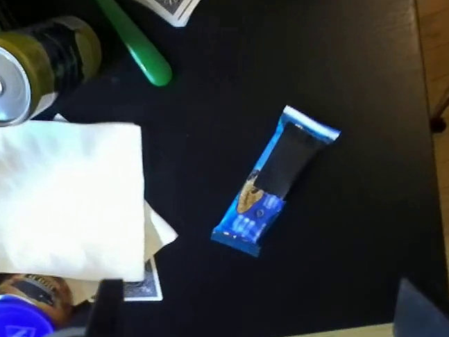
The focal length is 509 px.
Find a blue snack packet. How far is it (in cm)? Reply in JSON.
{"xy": [273, 180], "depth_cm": 46.2}
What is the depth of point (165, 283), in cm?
55.0
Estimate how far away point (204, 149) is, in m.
0.47
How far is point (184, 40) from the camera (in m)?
0.43
